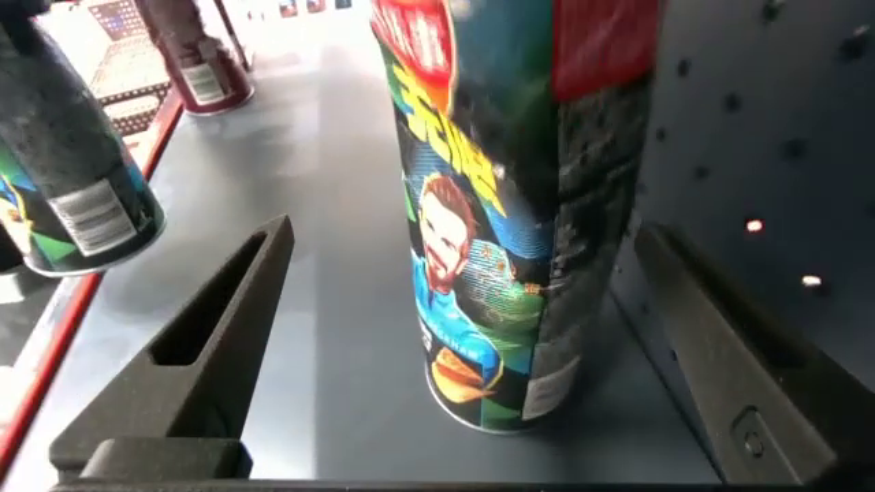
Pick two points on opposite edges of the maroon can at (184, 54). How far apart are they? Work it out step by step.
Physical span ≈ 5.1 cm
Opposite edges: (166, 63), (216, 39)
Apparent span = sqrt((216 - 166)^2 + (63 - 39)^2) = 55 px
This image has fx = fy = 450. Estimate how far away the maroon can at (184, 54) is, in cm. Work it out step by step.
Distance from the camera = focal length * physical span / apparent span = 450 * 5.1 / 55 = 41.7 cm
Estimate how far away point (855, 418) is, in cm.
6.7
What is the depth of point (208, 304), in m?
0.090
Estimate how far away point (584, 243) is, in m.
0.112
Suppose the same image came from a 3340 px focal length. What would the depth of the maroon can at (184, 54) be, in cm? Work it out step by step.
Distance from the camera = focal length * physical span / apparent span = 3340 * 5.1 / 55 = 309.7 cm
